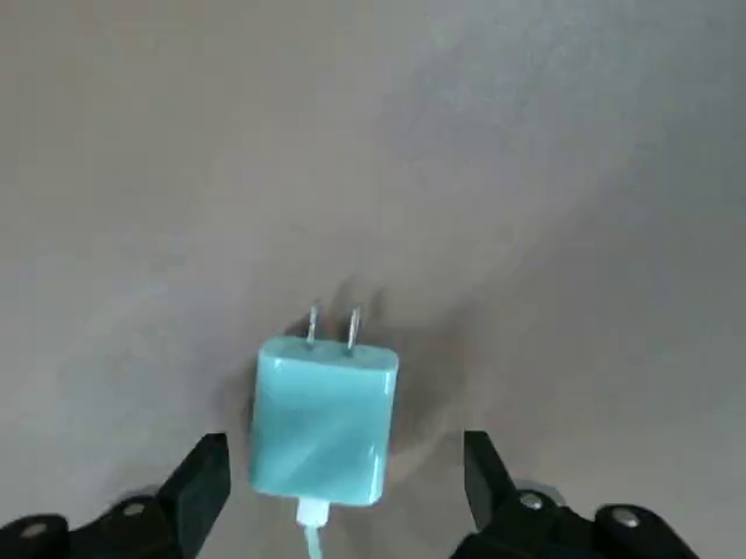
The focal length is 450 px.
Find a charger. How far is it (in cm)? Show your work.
Location: (324, 390)
Edges: (252, 423), (388, 437)
Size in the image = sqrt((388 - 252)^2 + (437 - 423)^2) = 137 px
Actual size ≈ 4.0 cm
Distance = focal length * actual size / size in the image = 450 * 4.0 / 137 = 13.1 cm
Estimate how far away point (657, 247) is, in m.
0.149
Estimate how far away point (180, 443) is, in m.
0.162
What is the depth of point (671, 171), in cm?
14.6
